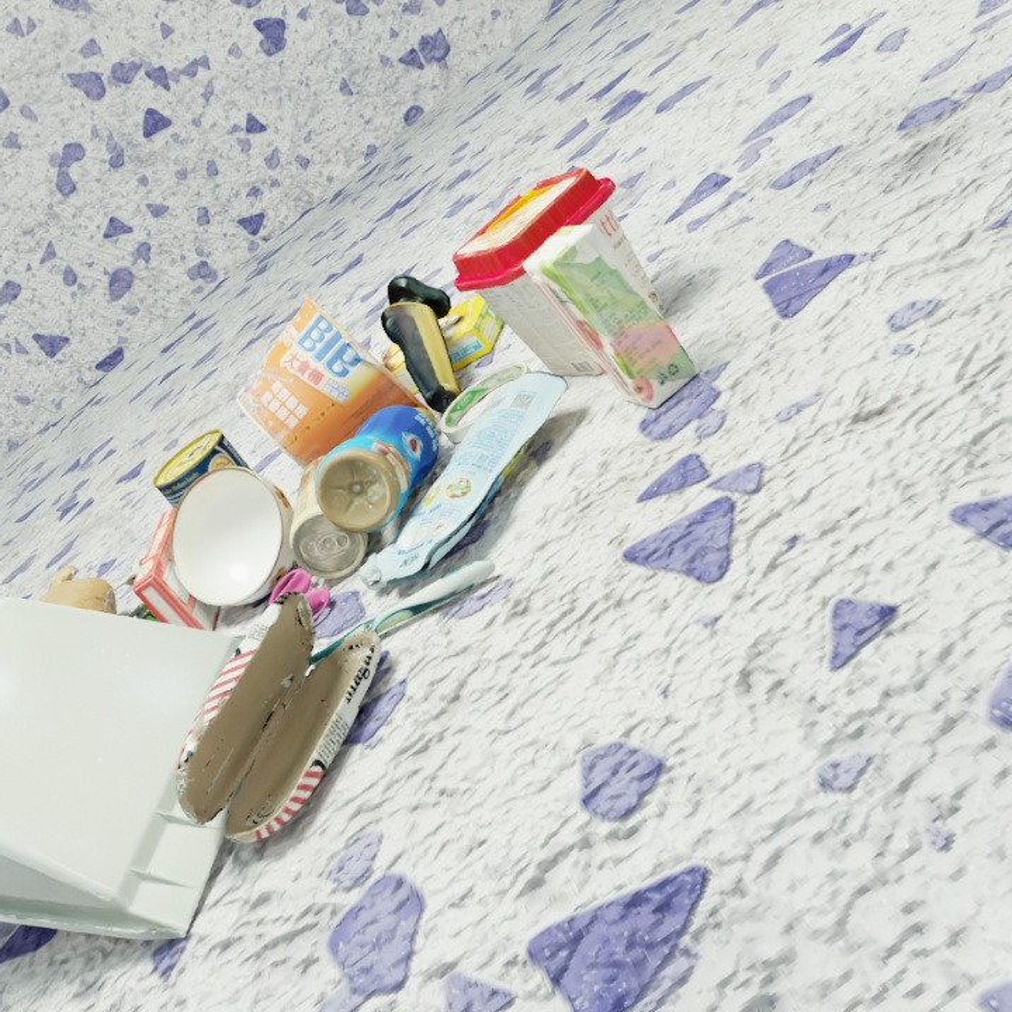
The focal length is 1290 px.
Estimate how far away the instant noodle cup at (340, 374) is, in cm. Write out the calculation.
Endpoints: (306, 297), (420, 406)
Physical size ≈ 13.9 cm
Size in the image = sqrt((420 - 306)^2 + (406 - 297)^2) = 158 px
Distance = focal length * physical size / size in the image = 1290 * 13.9 / 158 = 113.5 cm
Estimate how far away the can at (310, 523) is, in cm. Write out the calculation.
Endpoints: (300, 480), (358, 567)
Physical size ≈ 8.1 cm
Size in the image = sqrt((358 - 300)^2 + (567 - 480)^2) = 105 px
Distance = focal length * physical size / size in the image = 1290 * 8.1 / 105 = 99.5 cm
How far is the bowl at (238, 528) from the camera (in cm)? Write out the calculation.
Endpoints: (231, 466), (231, 607)
Physical size ≈ 11.5 cm
Size in the image = 607 - 466 = 141 px
Distance = focal length * physical size / size in the image = 1290 * 11.5 / 141 = 105.2 cm
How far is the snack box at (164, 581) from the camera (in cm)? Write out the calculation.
Endpoints: (165, 510), (215, 628)
Physical size ≈ 11.0 cm
Size in the image = sqrt((215 - 165)^2 + (628 - 510)^2) = 128 px
Distance = focal length * physical size / size in the image = 1290 * 11.0 / 128 = 110.9 cm
